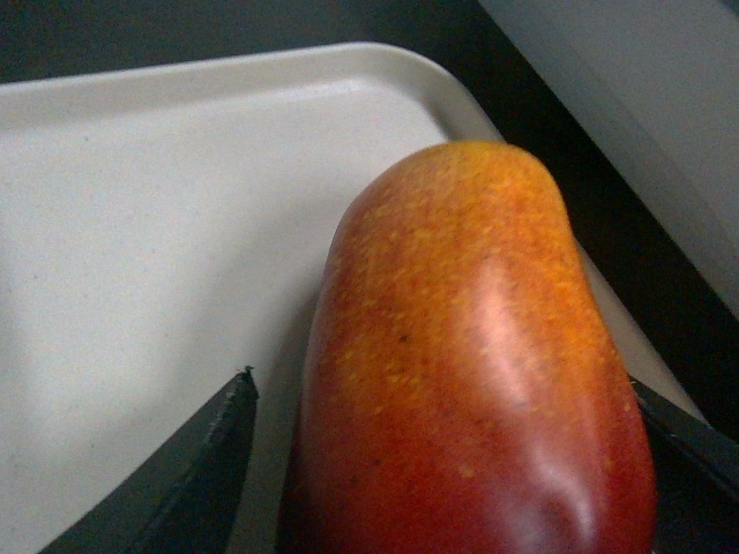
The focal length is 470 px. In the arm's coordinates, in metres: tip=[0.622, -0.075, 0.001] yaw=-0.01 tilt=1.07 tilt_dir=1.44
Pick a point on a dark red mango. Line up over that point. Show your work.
Dark red mango: pixel (475, 381)
Going straight down, the gripper lands at: (420, 391)
Gap right in the image ≈ -0.003 m
Gap up in the image ≈ -0.010 m (as if seen from straight overhead; perspective puts the point's pixel above the landing spot)
Image right, in the arm's axes = (cos(yaw), sin(yaw)) = (cos(-0.01), sin(-0.01)) = (1.000, -0.010)
Image up, in the arm's axes = (-sin(yaw), cos(yaw)) = (0.010, 1.000)
Move = gap right × image right + gap up × image up = -0.003 × (1.000, -0.010) + (-0.010) × (0.010, 1.000) = (-0.003, -0.010) m
New position = tip + move = (0.622, -0.075) + (-0.003, -0.010) = (0.619, -0.085) m
Length of the move = √((-0.003)² + (-0.010)²) = 0.010 m
Lined up before moving (within 0.02 m)? 0.010 < 0.02, so yes
